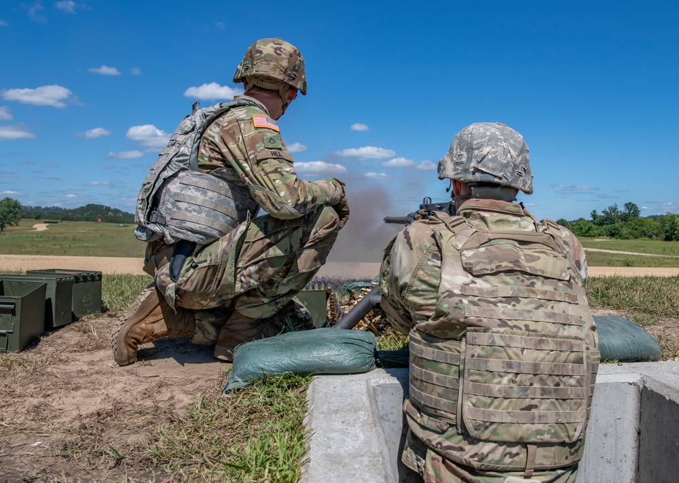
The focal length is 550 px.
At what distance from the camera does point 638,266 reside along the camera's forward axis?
14.4 meters

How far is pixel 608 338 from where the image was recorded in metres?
3.09

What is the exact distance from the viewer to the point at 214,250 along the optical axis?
3371 mm

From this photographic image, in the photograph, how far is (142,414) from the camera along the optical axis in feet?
9.35

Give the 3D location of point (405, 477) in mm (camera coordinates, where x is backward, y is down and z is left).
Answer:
(-2537, 1092, -304)

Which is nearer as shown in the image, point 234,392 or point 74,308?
point 234,392

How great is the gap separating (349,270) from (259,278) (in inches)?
272

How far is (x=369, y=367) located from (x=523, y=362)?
1.05 meters

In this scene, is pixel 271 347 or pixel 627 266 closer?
pixel 271 347

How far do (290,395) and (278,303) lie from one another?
100 cm

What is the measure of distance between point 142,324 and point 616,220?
134 feet

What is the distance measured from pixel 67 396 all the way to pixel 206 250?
1127 mm

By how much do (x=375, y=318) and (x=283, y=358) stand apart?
1.71m

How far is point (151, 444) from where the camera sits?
252 centimetres

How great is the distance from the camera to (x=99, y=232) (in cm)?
3306

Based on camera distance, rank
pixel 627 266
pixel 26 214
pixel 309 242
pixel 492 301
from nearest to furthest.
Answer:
pixel 492 301, pixel 309 242, pixel 627 266, pixel 26 214

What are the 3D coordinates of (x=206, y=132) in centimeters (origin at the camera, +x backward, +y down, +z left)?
(-340, -68, 83)

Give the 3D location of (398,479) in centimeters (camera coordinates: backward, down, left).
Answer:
(-250, 109, -27)

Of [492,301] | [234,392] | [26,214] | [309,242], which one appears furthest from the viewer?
[26,214]

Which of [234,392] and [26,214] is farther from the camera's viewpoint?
[26,214]

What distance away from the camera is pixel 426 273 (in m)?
2.14

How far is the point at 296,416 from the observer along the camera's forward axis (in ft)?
8.25

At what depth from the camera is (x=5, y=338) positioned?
12.4 feet
